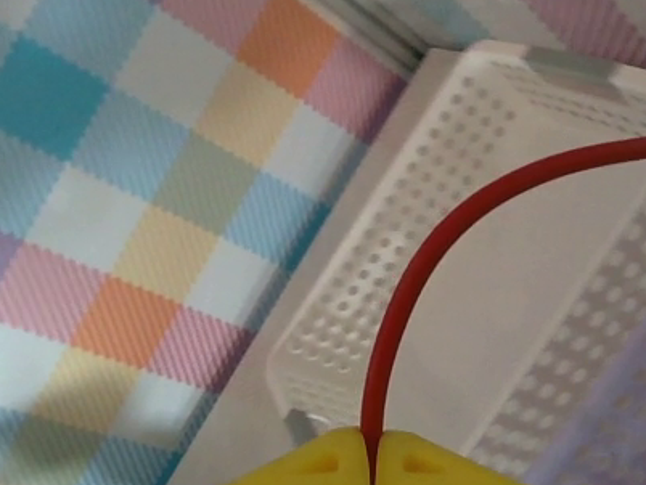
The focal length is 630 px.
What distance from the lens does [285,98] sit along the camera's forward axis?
27.07 inches

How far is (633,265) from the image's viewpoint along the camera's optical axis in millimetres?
292

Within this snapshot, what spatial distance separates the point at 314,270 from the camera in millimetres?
664

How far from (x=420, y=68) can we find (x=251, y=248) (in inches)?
10.81

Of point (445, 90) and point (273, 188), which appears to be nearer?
point (445, 90)

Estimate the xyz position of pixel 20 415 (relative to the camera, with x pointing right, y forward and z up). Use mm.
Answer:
(-319, 689, -183)

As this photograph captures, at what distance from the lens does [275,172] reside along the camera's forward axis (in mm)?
711

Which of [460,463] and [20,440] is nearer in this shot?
[460,463]

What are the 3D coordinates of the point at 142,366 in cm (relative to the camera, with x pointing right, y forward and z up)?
(-20.2, 72.4, -13.9)

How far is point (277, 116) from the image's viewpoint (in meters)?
0.690

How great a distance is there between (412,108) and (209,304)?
1.036 feet

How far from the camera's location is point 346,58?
0.699 m

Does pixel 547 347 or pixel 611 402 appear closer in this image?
pixel 611 402

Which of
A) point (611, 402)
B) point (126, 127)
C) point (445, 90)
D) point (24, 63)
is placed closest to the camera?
point (611, 402)

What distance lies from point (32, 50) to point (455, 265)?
0.425m

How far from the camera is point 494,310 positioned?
43.3 centimetres

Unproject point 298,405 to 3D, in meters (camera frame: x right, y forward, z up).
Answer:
(-0.017, 0.442, -0.113)

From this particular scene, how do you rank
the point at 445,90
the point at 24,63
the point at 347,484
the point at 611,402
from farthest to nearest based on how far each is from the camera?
the point at 24,63
the point at 445,90
the point at 611,402
the point at 347,484

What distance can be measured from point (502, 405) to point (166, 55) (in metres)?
0.485

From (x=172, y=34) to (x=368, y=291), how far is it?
330mm

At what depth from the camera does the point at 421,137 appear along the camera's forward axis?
1.504 feet

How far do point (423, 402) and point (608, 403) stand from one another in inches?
7.96

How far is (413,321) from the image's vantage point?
1.627ft
